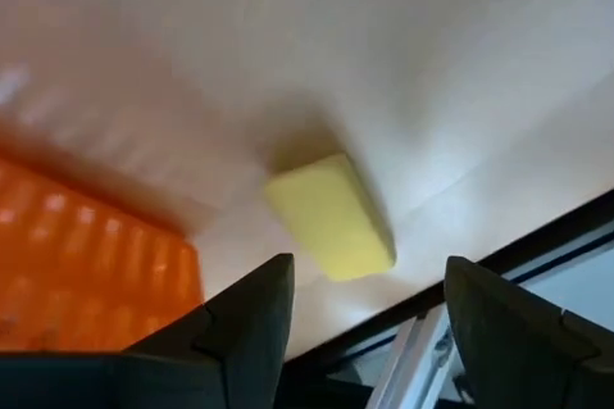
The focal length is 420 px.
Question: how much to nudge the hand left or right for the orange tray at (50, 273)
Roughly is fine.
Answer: left: 0.07 m

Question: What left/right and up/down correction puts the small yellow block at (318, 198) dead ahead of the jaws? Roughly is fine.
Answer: left: 0.01 m and up: 0.02 m

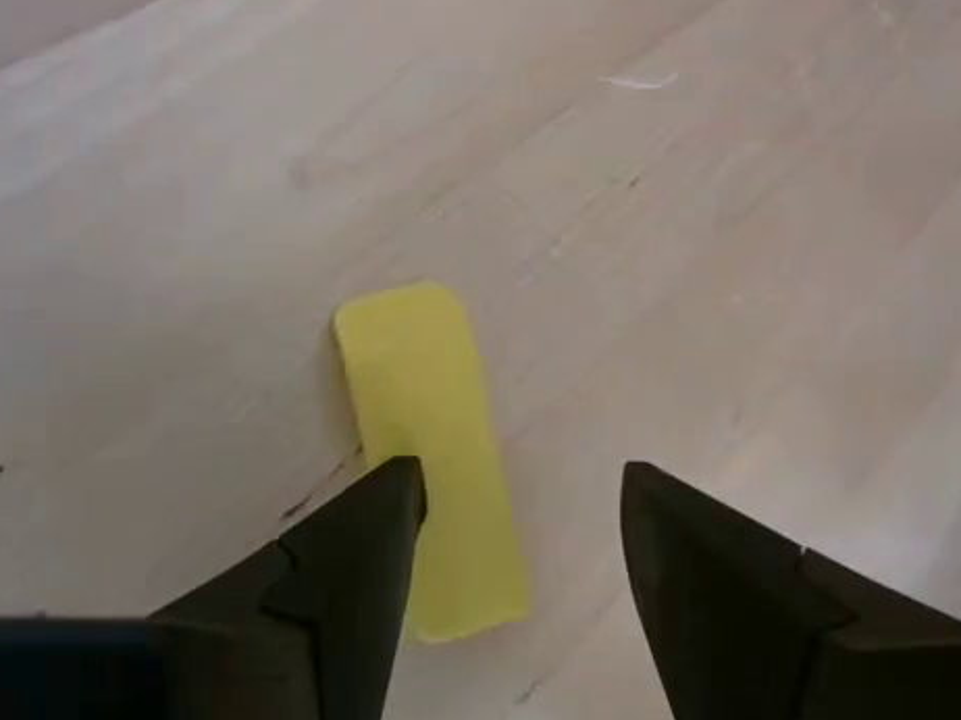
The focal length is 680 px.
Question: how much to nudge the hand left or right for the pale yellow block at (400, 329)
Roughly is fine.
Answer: left: 0.02 m

